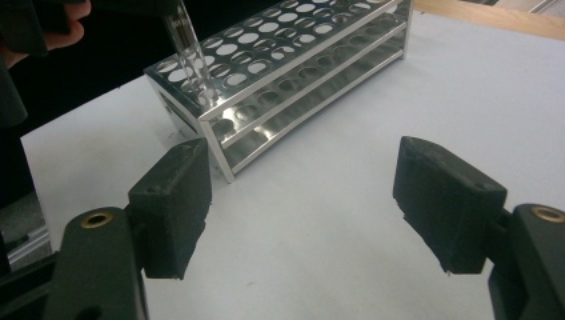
Q1. How long would a straight line from pixel 203,263 to pixel 116,68 be?
A. 487 millimeters B. 1052 millimeters
A1. A

Q2. which one closer to camera, pixel 116,68 or pixel 203,263?
A. pixel 203,263 B. pixel 116,68
A2. A

Q3. Say the depth of pixel 513,138.
A. 64 millimeters B. 433 millimeters C. 229 millimeters D. 121 millimeters
A3. C

Q4. Say the depth of pixel 489,223.
A. 129 millimeters B. 69 millimeters
A4. B

Q5. please estimate depth for pixel 405,170
A. 157 millimeters B. 274 millimeters C. 91 millimeters D. 52 millimeters
A5. C

Q6. Depth reading at pixel 199,254?
A. 204 millimeters B. 93 millimeters C. 42 millimeters D. 19 millimeters
A6. A

Q7. Distance of pixel 284,192 from the lens?
A. 229 millimeters B. 658 millimeters C. 135 millimeters D. 388 millimeters
A7. A

